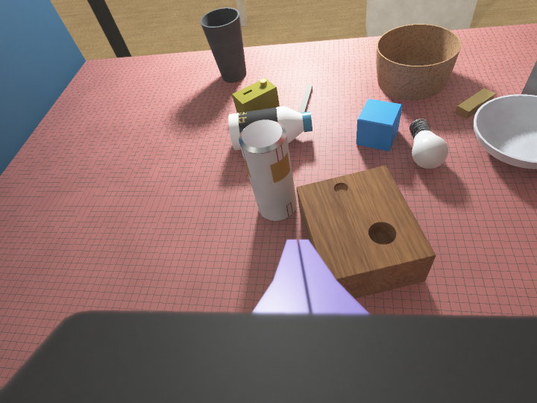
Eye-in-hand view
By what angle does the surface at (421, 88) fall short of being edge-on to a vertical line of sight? about 7 deg
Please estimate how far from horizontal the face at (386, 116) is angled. about 0 deg
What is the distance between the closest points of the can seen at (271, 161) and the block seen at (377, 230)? about 8 mm
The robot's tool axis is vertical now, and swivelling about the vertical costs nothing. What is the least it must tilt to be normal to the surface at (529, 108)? about 55 deg
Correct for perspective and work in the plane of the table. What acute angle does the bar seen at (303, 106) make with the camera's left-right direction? about 75 deg
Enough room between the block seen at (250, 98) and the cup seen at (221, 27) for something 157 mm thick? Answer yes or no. no
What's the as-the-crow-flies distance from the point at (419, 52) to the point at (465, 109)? about 162 mm
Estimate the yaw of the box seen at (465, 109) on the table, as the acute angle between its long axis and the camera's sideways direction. about 34 deg
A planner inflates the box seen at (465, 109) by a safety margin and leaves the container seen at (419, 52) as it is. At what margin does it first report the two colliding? about 46 mm
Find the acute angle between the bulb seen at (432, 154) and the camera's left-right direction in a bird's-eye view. about 88 deg
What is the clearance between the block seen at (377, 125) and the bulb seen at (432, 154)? about 17 mm
